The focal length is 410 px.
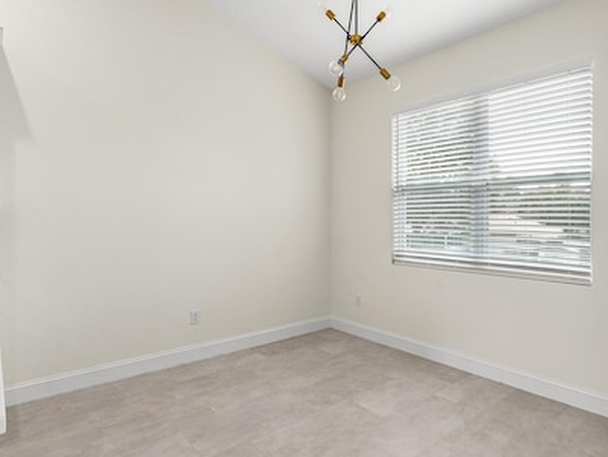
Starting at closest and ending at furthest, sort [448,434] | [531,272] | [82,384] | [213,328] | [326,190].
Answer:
1. [448,434]
2. [531,272]
3. [82,384]
4. [213,328]
5. [326,190]

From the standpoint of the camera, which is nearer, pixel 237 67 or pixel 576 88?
pixel 576 88

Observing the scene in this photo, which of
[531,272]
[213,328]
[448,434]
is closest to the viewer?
[448,434]

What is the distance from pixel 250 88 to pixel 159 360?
258cm

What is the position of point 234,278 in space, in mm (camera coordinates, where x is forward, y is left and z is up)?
(4089, 622, -468)

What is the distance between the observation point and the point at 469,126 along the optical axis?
3.26 m

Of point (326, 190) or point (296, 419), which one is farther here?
point (326, 190)

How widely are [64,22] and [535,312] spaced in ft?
13.1

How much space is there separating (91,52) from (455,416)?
12.1 ft

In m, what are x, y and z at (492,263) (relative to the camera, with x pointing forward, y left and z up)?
(3.10, -1.51, -0.28)

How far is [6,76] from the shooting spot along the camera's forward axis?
3071 mm

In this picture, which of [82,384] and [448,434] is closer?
[448,434]

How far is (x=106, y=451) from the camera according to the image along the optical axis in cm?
247

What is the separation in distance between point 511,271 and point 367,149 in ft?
6.40

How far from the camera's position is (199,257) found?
3.90 m

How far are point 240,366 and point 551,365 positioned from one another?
2450 millimetres

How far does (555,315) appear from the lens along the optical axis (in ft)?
8.68

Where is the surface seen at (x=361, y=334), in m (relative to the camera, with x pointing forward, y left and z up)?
(4.34, -0.64, -1.11)

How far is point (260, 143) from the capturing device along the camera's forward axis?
4.21 meters

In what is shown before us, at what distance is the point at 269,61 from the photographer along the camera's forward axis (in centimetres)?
422

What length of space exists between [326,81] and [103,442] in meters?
3.69

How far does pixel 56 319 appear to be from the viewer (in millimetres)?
3307

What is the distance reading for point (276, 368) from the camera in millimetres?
3582
